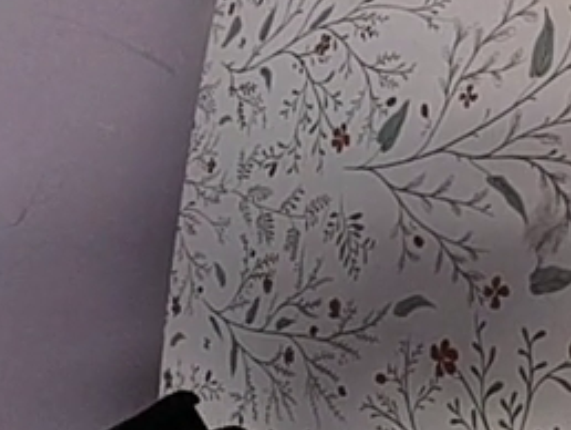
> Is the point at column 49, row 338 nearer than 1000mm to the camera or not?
yes
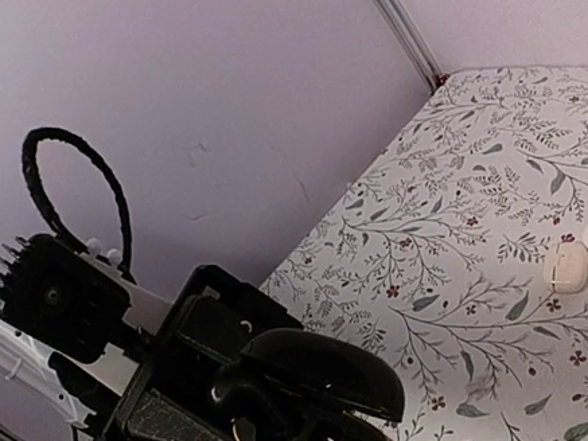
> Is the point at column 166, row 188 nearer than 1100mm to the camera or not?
yes
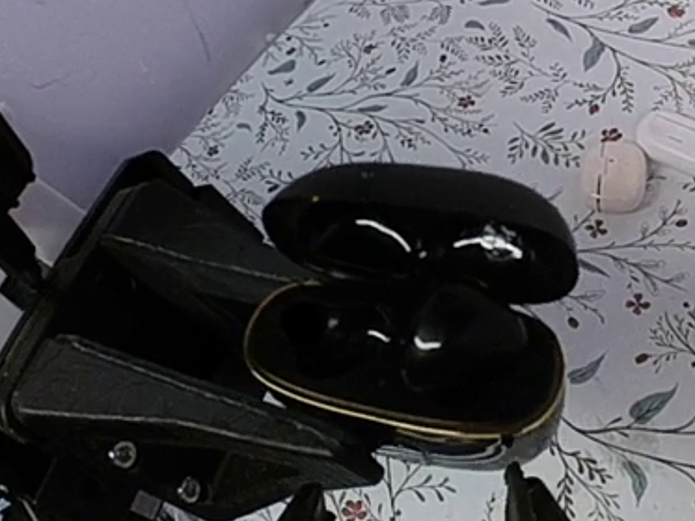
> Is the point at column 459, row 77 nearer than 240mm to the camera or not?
no
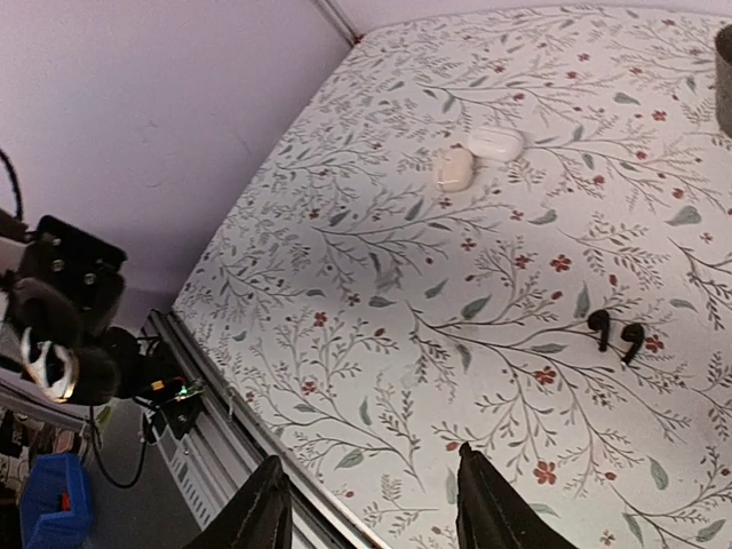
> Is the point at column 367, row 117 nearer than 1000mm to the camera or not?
yes
